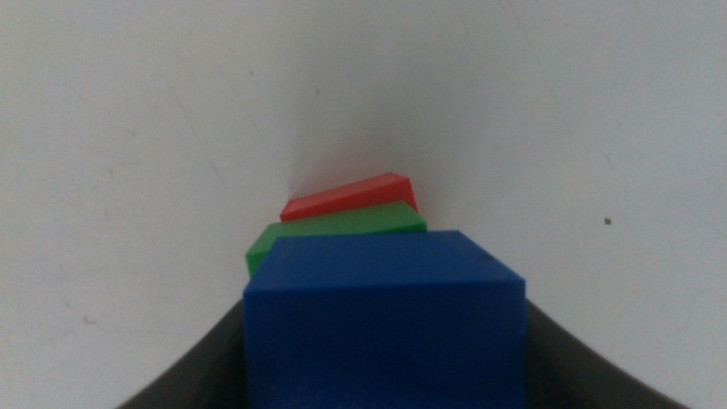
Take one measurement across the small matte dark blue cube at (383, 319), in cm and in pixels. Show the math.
True span ≈ 5.4 cm
Edge pixels: (243, 319), (526, 319)
Span in pixels = 526 - 243 = 283 px
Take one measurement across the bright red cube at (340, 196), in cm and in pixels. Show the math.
True span ≈ 5.5 cm
Edge pixels: (287, 201), (412, 191)
Span in pixels = sqrt((412 - 287)^2 + (201 - 191)^2) = 125 px
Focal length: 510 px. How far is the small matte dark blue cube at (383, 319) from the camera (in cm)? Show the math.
Depth = focal length * true span / span in pixels = 510 * 5.4 / 283 = 9.7 cm
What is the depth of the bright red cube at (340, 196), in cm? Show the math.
Depth = focal length * true span / span in pixels = 510 * 5.5 / 125 = 22.4 cm
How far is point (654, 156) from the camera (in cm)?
24.5
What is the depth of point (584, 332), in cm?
25.2
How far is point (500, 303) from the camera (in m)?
0.10
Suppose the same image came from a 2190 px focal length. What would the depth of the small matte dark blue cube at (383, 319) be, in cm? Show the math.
Depth = focal length * true span / span in pixels = 2190 * 5.4 / 283 = 41.8 cm
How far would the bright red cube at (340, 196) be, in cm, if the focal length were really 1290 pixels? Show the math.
Depth = focal length * true span / span in pixels = 1290 * 5.5 / 125 = 56.8 cm
